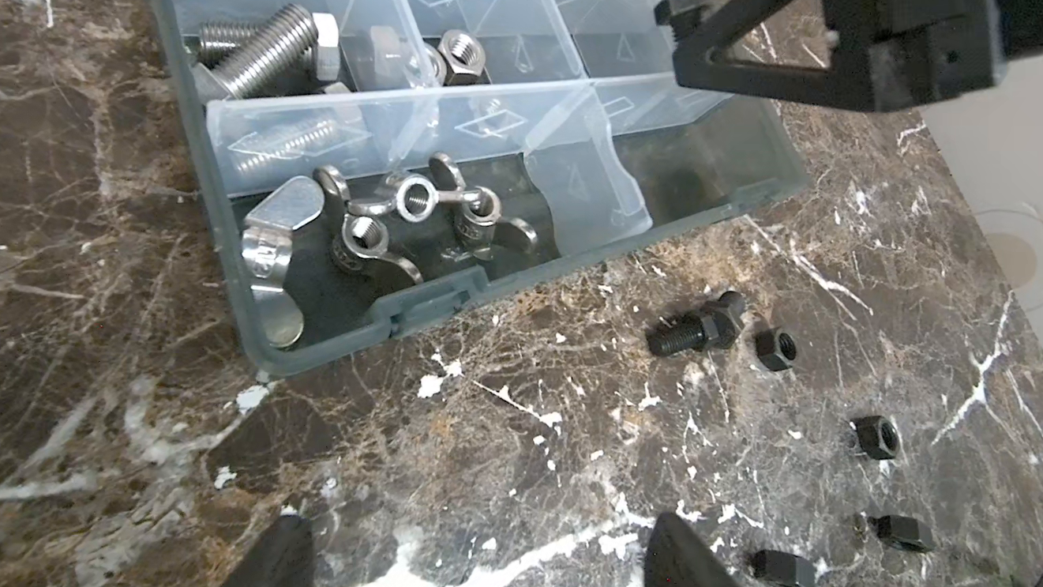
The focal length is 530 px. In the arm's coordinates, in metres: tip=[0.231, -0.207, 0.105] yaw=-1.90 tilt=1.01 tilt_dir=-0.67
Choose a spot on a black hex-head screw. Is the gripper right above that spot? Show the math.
Black hex-head screw: at (684, 8)
Going straight down, the gripper lands at: (336, 533)
Offset right in the image ~ 0.104 m
Offset up in the image ~ 0.187 m
Image right, in the arm's axes = (cos(yaw), sin(yaw)) = (cos(-1.90), sin(-1.90)) = (-0.323, -0.946)
Image up, in the arm's axes = (-sin(yaw), cos(yaw)) = (0.946, -0.323)
Move = offset right * image right + offset up * image up = 0.104 * (-0.323, -0.946) + 0.187 * (0.946, -0.323) = (0.143, -0.159) m
Goal = tip + move = (0.231, -0.207) + (0.143, -0.159) = (0.374, -0.366) m
Length of the move = sqrt(0.143**2 + (-0.159)**2) = 0.214 m
Lined up (within 0.02 m)? 0.214 >= 0.02, so no
